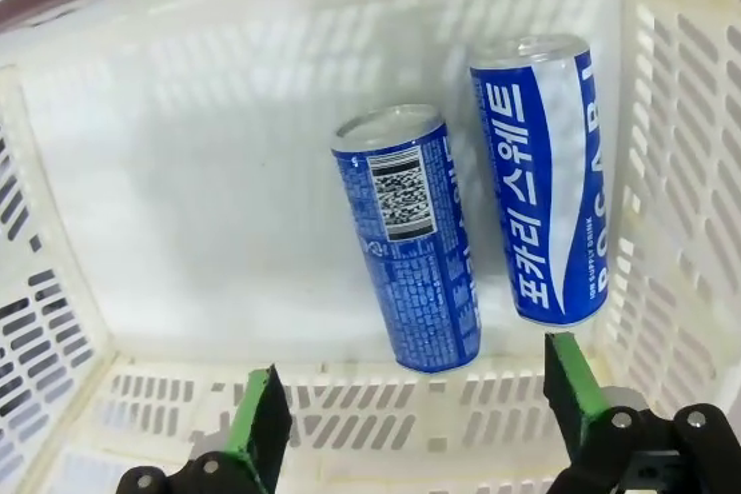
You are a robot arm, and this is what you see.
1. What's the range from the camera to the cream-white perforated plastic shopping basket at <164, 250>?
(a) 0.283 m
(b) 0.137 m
a
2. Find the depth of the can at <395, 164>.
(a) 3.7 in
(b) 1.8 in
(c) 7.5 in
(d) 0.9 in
c
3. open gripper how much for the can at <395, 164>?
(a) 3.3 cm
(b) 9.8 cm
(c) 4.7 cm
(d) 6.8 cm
c
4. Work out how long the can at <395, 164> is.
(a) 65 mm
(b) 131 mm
b
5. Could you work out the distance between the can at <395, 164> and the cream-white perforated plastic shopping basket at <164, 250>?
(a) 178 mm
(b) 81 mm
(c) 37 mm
a
